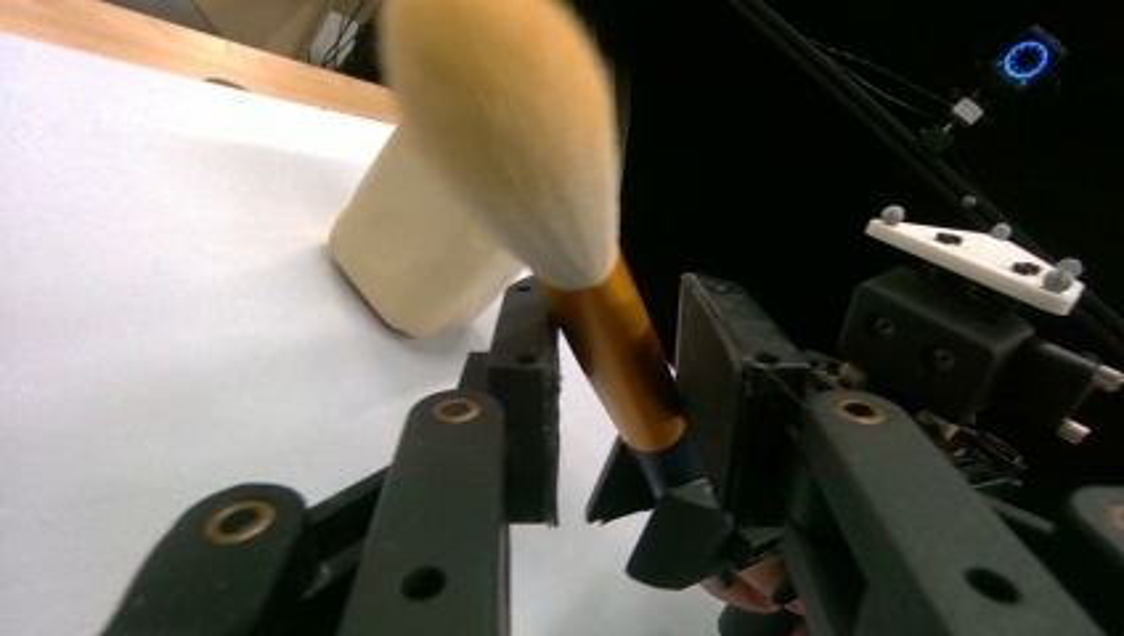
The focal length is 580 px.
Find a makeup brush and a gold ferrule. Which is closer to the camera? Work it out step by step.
Makeup brush: pixel (497, 78), depth: about 7.3 cm
Gold ferrule: pixel (603, 319), depth: about 9.9 cm
Depths: 7.3 < 9.9
Answer: makeup brush
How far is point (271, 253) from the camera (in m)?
0.292
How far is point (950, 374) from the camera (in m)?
0.165
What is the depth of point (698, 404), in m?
0.099
